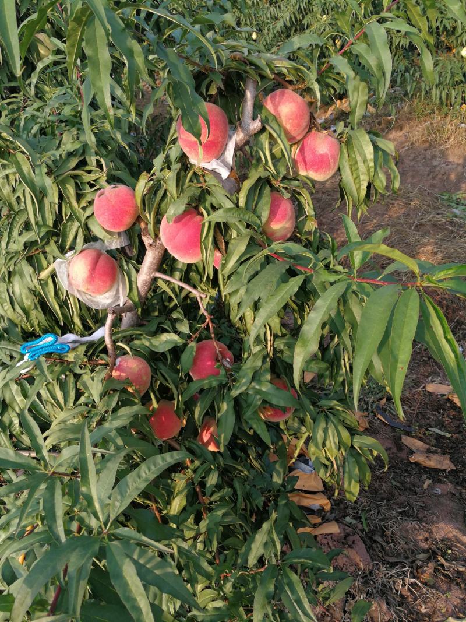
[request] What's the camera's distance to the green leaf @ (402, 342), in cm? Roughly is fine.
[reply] 77
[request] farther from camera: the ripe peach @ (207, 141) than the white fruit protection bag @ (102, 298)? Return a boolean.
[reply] False
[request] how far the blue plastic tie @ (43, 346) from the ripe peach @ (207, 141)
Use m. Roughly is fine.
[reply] 0.45
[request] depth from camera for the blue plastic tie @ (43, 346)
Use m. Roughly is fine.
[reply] 1.18
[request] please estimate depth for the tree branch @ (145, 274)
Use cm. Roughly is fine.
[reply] 123
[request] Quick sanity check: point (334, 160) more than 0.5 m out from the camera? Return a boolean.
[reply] True
